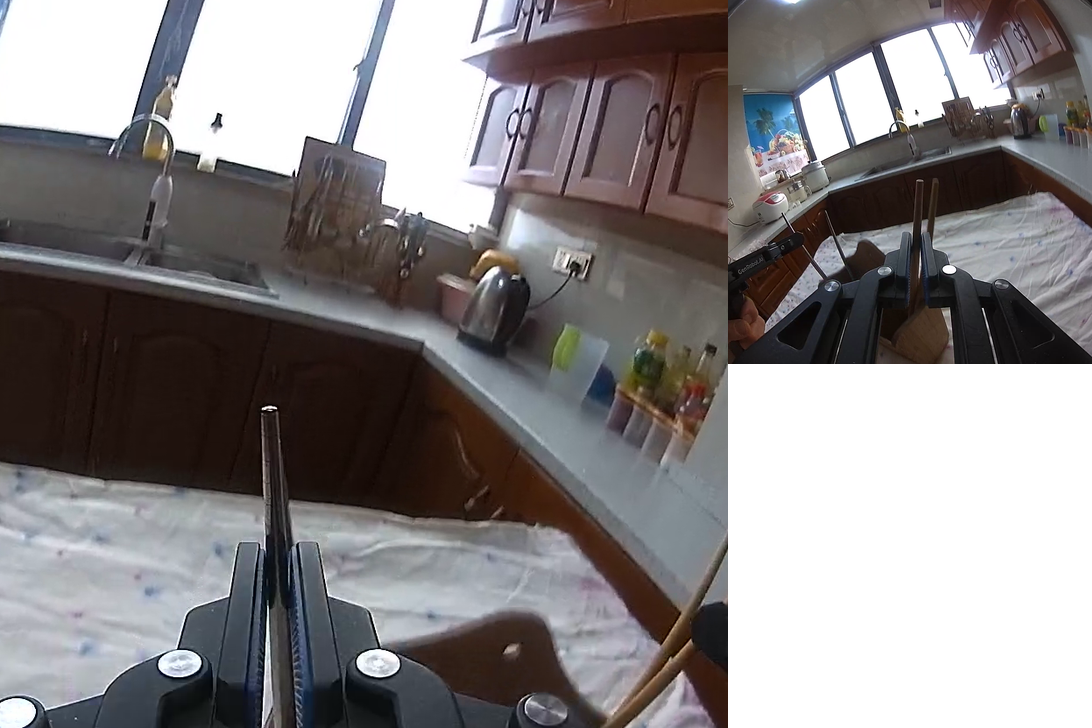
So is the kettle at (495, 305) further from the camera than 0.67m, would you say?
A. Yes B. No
A. Yes
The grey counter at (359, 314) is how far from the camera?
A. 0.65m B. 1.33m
B. 1.33m
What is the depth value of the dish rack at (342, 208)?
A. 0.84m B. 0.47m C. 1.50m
C. 1.50m
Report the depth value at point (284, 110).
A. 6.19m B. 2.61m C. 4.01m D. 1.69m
D. 1.69m
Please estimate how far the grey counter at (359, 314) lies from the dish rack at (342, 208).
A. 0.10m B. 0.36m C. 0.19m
B. 0.36m
